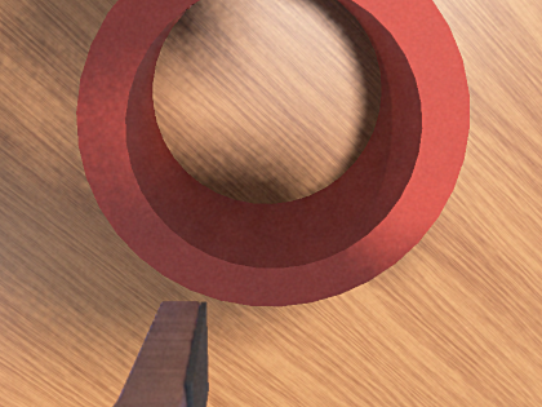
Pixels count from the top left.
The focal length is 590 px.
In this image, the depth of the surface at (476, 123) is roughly 0.20m.
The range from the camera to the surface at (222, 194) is 0.21m.
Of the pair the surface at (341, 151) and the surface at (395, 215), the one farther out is the surface at (341, 151).
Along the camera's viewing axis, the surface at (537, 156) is 0.21m out.
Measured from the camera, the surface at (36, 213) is 0.21m away.
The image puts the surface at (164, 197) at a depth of 0.17m.
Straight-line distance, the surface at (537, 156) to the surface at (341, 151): 0.07m.
